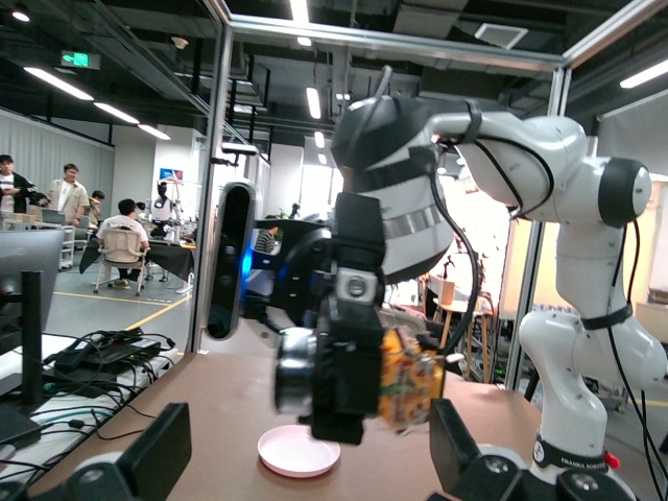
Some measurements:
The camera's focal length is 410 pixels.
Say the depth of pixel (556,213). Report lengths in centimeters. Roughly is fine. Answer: 62 cm
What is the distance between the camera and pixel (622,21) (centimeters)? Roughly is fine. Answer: 103 cm
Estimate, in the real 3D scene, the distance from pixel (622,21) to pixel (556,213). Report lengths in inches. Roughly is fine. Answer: 31 in
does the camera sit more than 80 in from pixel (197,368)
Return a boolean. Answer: False
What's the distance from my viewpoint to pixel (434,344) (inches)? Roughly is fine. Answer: 7 in
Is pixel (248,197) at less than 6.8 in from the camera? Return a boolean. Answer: False
